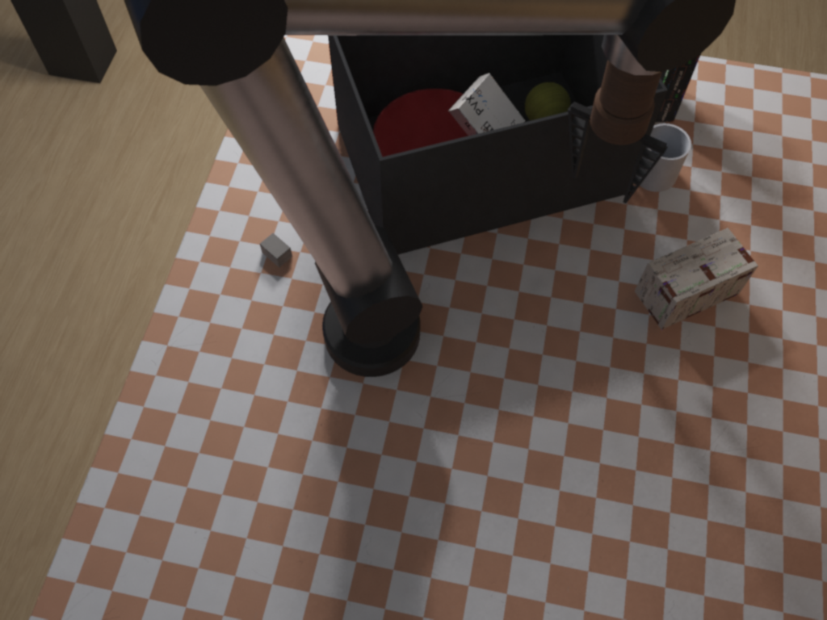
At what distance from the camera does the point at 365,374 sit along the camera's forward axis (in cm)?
110.8

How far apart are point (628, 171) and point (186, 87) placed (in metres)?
1.49

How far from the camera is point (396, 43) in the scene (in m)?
1.21

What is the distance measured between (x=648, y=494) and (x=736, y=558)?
0.404 ft

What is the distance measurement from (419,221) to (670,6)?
0.50 meters

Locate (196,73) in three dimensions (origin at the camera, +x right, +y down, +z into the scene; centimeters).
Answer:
(-15.0, -16.3, 58.4)

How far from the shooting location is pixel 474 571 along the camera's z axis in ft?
3.28

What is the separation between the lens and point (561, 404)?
1102 mm

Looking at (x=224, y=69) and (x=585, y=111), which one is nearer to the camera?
(x=224, y=69)

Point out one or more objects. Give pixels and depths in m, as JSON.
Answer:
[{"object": "box", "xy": [694, 278], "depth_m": 1.105}]

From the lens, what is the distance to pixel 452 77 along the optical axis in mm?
1309

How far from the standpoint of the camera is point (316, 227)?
82.5 centimetres

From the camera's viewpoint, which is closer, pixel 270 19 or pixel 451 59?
pixel 270 19

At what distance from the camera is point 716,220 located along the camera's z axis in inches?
48.90

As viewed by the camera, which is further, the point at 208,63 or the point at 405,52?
the point at 405,52

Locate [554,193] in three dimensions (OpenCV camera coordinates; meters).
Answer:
(0.200, -0.166, 1.199)

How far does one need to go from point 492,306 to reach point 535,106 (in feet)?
1.07

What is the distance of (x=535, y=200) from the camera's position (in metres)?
1.20
